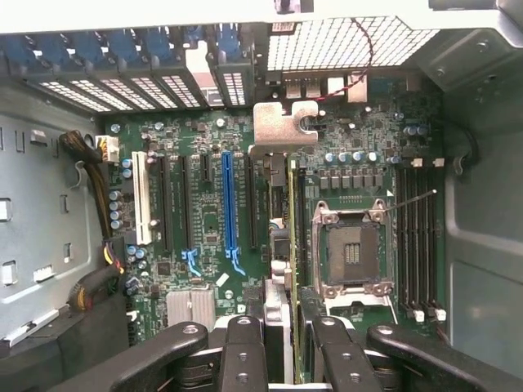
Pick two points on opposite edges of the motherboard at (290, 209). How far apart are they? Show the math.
Actual size ≈ 31.6 cm
Endpoints: (111, 214), (442, 205)
Size in the image = √((442 − 111)² + (214 − 205)²) = 331 px
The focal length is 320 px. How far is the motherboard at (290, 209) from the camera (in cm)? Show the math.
Distance = focal length × actual size ÷ size in the image = 320 × 31.6 ÷ 331 = 30.5 cm
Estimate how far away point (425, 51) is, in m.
0.23
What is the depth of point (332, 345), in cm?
9.2
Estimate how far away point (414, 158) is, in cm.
30.1
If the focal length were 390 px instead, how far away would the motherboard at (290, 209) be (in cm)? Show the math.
Distance = focal length × actual size ÷ size in the image = 390 × 31.6 ÷ 331 = 37.2 cm
